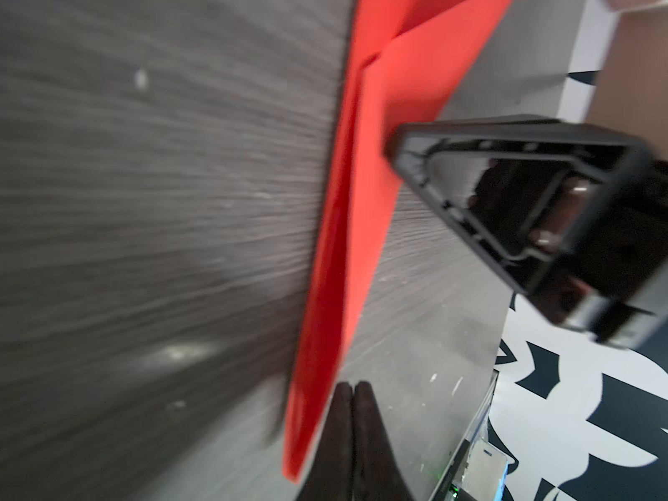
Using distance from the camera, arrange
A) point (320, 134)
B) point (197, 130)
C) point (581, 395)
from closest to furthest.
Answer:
point (197, 130)
point (320, 134)
point (581, 395)

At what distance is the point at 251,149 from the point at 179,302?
3.9cm

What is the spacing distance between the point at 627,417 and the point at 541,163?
0.665 meters

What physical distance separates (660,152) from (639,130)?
0.011m

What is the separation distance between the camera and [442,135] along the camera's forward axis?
0.318 ft

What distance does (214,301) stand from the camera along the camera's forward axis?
0.249ft

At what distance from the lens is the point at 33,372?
0.054 metres

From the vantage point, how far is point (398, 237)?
0.458 feet

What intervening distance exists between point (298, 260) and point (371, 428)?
5.0 cm

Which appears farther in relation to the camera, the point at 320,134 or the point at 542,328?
the point at 542,328

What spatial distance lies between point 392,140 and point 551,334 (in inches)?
25.31

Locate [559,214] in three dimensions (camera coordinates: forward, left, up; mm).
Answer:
(104, -89, 13)

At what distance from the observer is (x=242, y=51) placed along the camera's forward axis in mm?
64

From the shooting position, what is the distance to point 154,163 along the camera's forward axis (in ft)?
0.190

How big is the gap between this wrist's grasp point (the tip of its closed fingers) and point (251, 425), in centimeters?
3.3

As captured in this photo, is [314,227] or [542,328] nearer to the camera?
[314,227]

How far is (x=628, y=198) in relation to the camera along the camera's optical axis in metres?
0.098

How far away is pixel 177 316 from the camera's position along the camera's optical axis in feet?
0.230

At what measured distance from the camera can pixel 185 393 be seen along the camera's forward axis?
7.7 centimetres

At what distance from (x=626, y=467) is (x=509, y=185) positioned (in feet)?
2.350

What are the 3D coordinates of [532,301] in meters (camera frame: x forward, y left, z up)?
(0.114, -0.084, -0.020)

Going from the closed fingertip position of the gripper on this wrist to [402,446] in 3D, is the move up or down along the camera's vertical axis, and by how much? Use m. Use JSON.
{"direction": "down", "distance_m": 0.100}

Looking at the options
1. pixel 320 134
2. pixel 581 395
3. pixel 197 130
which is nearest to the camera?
pixel 197 130

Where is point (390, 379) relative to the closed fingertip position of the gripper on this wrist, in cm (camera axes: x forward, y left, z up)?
(8.0, -3.1, -2.7)

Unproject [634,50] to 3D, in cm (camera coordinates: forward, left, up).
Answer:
(10.1, -12.0, 7.5)

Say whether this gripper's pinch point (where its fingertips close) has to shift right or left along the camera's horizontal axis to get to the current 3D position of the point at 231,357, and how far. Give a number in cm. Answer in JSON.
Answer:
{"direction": "left", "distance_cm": 3.5}

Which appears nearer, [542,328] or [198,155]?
[198,155]
